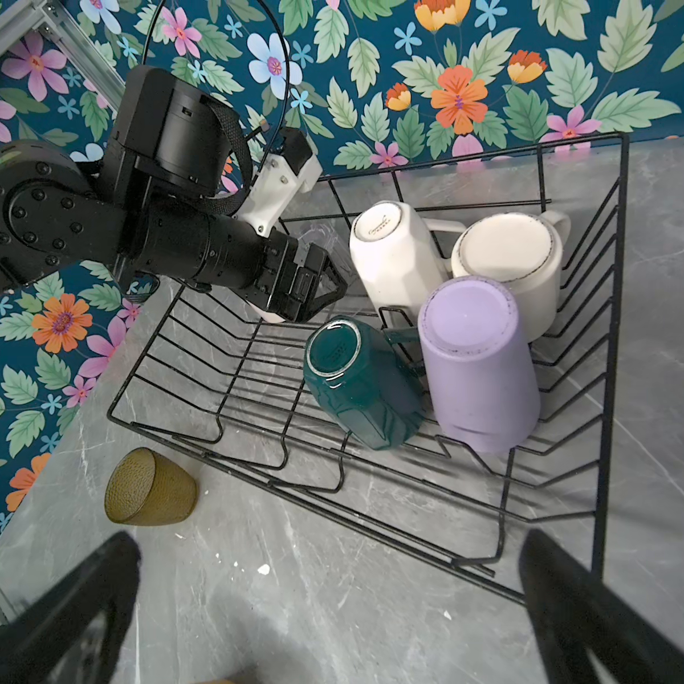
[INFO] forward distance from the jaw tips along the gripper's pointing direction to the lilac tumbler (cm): 14.0
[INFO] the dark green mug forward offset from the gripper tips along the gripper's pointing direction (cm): 17.9
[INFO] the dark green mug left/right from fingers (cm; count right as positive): 3.2
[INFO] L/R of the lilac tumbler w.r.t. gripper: right
